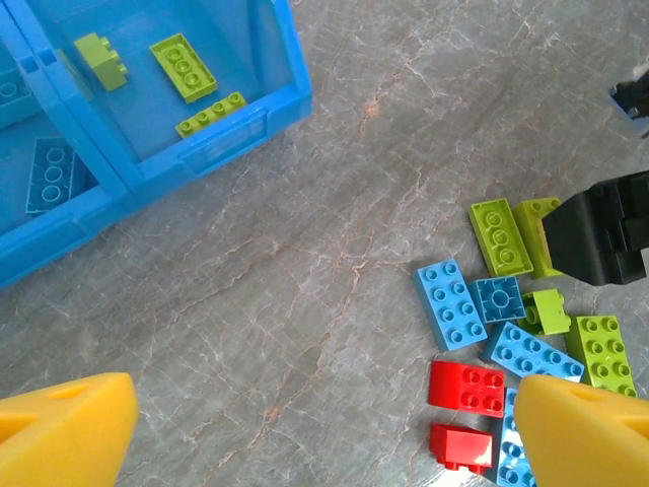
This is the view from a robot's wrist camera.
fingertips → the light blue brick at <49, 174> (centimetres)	31
